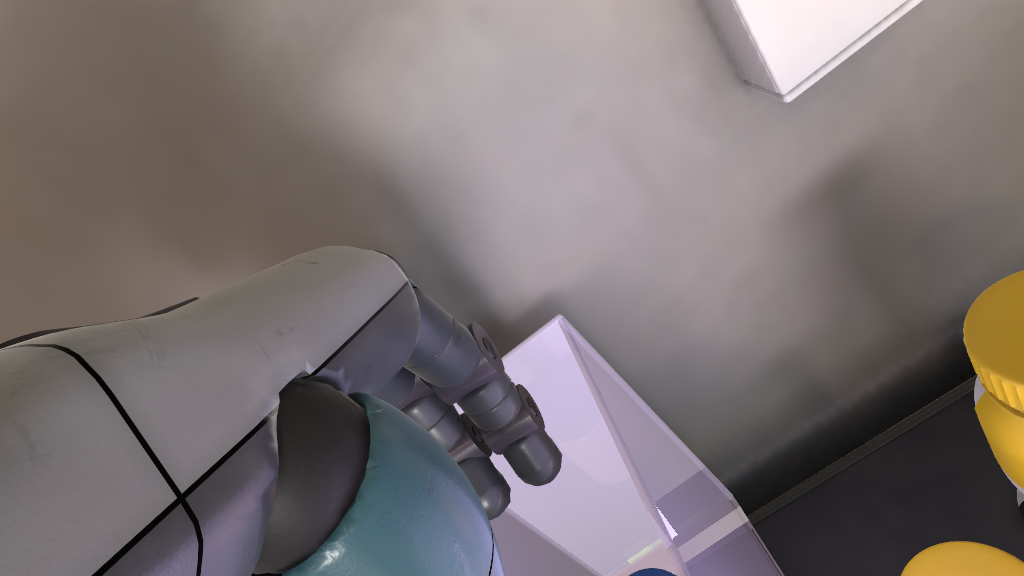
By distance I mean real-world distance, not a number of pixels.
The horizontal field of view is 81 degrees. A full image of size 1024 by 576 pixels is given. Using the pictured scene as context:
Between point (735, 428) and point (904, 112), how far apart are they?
0.593 feet

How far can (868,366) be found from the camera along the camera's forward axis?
333 mm

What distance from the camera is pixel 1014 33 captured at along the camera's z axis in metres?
0.246

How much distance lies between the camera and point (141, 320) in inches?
3.35

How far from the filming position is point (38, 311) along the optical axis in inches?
9.19

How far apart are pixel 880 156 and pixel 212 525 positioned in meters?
0.291

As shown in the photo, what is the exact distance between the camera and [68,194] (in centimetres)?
21.4

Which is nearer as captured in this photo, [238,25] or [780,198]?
[238,25]

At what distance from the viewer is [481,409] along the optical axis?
20.7 cm

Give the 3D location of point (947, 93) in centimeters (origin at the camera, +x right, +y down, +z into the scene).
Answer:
(18.6, -8.3, 25.5)

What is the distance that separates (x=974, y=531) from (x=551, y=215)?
0.743 ft

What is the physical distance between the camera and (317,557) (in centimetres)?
8.8

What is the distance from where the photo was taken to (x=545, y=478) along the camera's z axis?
0.221 m

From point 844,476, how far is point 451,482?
27.6cm

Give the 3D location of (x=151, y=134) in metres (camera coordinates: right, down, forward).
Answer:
(-0.126, -0.053, 0.208)

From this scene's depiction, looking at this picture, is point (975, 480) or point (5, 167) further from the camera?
point (975, 480)

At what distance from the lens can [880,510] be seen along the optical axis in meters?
0.284

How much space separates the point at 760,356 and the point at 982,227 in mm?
123

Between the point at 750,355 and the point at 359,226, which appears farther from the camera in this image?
the point at 750,355

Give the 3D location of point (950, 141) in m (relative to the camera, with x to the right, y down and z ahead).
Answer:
(0.196, -0.065, 0.267)

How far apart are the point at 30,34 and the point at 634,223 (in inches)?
8.78

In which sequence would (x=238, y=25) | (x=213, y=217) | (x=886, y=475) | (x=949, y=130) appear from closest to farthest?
(x=238, y=25)
(x=213, y=217)
(x=949, y=130)
(x=886, y=475)

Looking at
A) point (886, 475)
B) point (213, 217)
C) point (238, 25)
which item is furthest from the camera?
point (886, 475)
